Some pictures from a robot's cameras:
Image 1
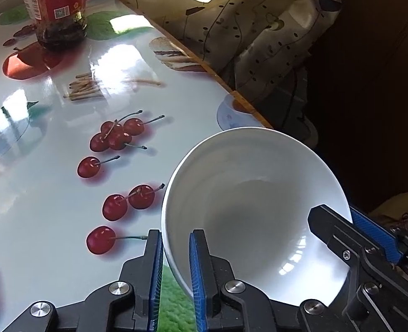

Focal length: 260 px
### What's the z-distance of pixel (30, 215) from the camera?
I'd estimate 15.0 centimetres.

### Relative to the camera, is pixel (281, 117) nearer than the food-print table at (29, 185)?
no

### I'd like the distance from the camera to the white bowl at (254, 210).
Roughly 16.0 centimetres from the viewpoint.

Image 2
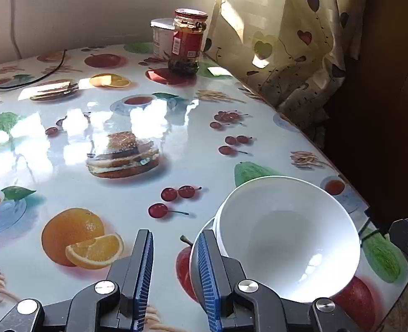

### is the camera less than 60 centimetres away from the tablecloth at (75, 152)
yes

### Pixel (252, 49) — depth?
Depth: 61.0 centimetres.

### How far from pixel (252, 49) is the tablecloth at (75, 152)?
I'd say 51.6 centimetres.

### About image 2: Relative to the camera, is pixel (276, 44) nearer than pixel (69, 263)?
no

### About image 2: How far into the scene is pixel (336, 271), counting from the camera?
It's roughly 15.3 centimetres from the lens.

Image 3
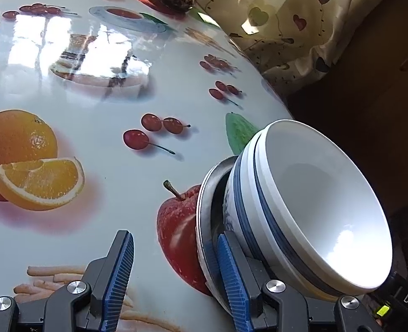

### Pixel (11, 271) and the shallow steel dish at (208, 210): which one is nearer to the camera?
The closer one is pixel (11, 271).

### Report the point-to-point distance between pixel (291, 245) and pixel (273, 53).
That's roughly 64.3 centimetres.

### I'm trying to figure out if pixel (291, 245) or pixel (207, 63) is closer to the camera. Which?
Pixel (291, 245) is nearer the lens.

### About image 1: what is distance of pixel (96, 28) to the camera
Approximately 27.8 centimetres.

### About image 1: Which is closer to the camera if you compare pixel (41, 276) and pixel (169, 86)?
Pixel (41, 276) is closer.

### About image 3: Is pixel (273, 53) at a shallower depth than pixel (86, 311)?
no

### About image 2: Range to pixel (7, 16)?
Estimated at 40.0 centimetres.

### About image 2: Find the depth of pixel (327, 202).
Maybe 19.4 centimetres.

